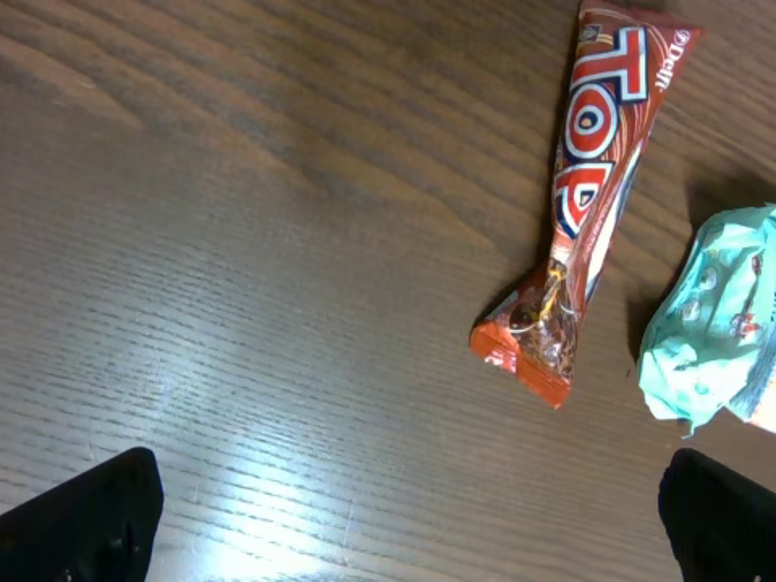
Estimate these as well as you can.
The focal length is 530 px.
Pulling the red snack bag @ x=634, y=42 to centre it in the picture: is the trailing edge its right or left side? right
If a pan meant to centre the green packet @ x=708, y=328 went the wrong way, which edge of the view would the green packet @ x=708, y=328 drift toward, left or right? right
